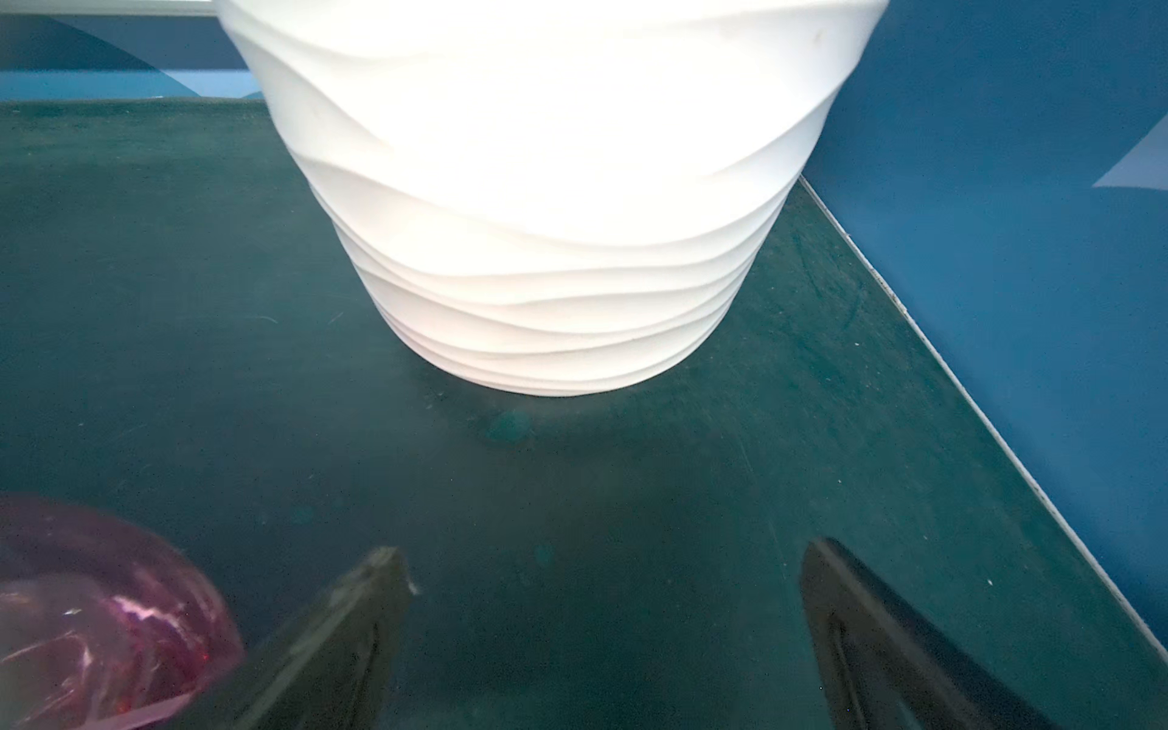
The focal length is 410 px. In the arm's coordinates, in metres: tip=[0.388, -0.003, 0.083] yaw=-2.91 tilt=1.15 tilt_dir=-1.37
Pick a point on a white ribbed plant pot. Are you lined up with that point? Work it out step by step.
White ribbed plant pot: pixel (549, 158)
Spot straight below the gripper: (574, 622)
Offset right in the image ≈ -0.013 m
Offset up in the image ≈ 0.068 m
Image right, in the arm's axes = (cos(yaw), sin(yaw)) = (cos(-2.91), sin(-2.91)) = (-0.973, -0.230)
Image up, in the arm's axes = (-sin(yaw), cos(yaw)) = (0.230, -0.973)
Move = offset right × image right + offset up × image up = -0.013 × (-0.973, -0.230) + 0.068 × (0.230, -0.973) = (0.028, -0.063) m
New position = tip + move = (0.388, -0.003) + (0.028, -0.063) = (0.416, -0.066) m
Length of the move = √(0.028² + (-0.063)²) = 0.069 m
Lined up (within 0.02 m)? 0.069 ≥ 0.02, so no
